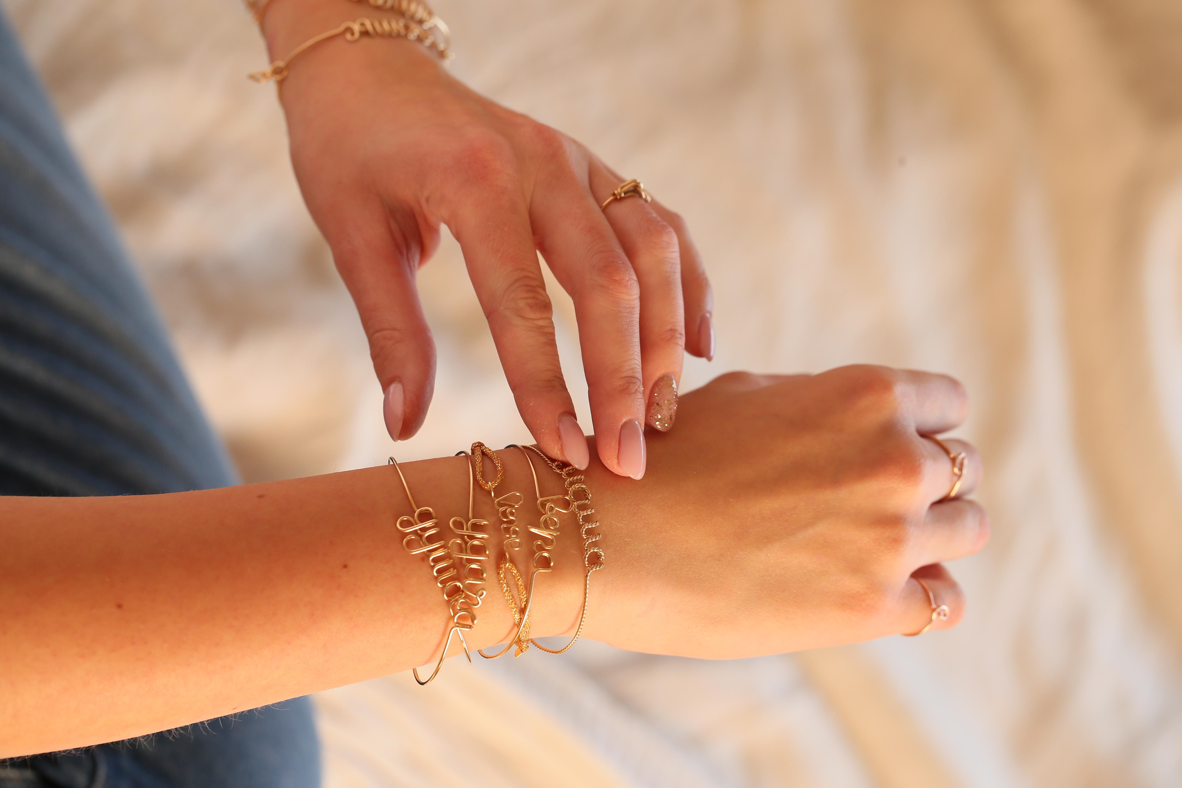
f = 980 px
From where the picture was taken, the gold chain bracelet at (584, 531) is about 0.283 metres away.
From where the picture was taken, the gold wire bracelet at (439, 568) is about 0.265 metres away.
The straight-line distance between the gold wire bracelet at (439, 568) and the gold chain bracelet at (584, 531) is 0.044 metres.
